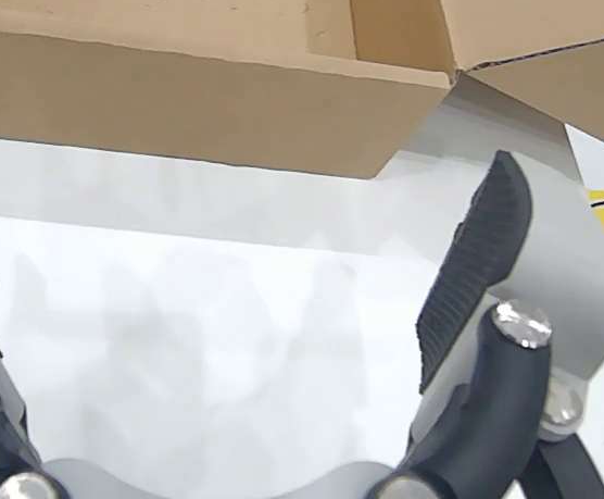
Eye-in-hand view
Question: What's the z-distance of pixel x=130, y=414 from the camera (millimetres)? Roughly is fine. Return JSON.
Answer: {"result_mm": 173}

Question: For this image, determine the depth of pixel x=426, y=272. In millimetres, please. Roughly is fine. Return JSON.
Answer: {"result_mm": 219}

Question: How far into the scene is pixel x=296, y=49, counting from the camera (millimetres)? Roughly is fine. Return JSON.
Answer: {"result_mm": 245}

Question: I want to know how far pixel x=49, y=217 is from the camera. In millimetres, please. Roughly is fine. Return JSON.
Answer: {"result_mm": 186}

